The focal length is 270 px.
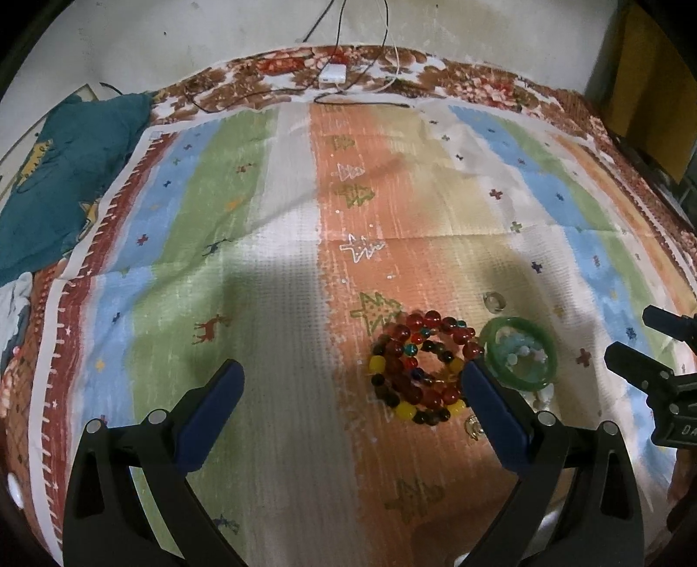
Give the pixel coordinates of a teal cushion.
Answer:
[57, 175]

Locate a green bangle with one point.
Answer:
[521,352]

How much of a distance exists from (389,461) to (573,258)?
0.317 metres

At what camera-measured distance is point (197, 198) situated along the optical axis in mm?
294

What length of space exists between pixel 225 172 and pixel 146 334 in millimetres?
244

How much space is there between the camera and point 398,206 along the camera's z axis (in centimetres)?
28.6

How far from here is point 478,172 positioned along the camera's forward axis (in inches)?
13.43

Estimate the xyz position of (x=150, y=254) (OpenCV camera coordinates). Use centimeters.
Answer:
(-23.5, -3.9, 24.4)

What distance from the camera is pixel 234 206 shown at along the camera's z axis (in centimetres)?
28.1

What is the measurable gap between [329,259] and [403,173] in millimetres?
163

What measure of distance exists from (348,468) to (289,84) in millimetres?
751

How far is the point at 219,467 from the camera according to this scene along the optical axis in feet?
0.462

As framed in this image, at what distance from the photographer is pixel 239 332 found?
0.665ft

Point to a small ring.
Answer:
(495, 301)

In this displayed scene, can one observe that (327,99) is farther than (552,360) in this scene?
Yes

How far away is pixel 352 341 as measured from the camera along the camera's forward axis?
20.4cm

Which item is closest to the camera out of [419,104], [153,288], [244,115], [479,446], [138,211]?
[479,446]

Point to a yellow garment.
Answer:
(654,74)

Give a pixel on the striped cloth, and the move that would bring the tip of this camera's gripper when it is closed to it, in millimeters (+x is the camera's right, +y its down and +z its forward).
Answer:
(279, 279), offset (-65, -42, 100)

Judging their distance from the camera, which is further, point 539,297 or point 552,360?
point 539,297

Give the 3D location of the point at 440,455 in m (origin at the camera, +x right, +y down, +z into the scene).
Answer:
(0.061, 0.118, 0.156)

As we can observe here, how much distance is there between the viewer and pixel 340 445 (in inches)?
6.25
